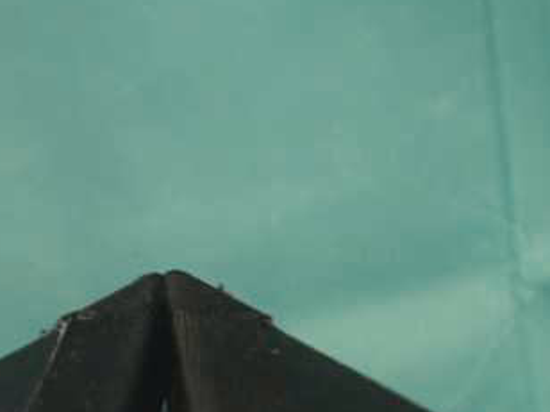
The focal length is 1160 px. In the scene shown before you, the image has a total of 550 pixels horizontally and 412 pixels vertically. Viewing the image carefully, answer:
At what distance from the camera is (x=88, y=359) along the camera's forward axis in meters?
0.10

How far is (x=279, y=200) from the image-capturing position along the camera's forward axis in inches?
16.62

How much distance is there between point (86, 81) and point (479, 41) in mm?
138

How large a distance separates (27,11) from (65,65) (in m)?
0.02

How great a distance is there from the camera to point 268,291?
1.407 feet

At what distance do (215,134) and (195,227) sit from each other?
35 mm

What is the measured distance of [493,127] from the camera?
42.3cm

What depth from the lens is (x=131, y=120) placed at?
411mm

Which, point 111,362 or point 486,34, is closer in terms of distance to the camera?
point 111,362

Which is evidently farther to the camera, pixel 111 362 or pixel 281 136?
pixel 281 136

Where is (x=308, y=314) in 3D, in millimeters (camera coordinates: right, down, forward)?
(12, 40, 432)

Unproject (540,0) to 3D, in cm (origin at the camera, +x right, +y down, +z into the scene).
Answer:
(9.1, -7.1, 41.5)

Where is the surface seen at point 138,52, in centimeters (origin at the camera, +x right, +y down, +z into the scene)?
(-4.8, -5.4, 40.6)

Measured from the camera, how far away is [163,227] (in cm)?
42.0

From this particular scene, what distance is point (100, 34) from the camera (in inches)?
15.90

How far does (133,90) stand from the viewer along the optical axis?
1.342 feet

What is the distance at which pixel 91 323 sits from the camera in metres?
0.11

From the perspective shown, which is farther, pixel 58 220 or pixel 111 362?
pixel 58 220

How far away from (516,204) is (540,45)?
5.7 cm

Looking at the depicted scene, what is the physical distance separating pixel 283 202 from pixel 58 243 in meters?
0.08

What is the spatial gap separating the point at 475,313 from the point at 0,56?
0.20 metres
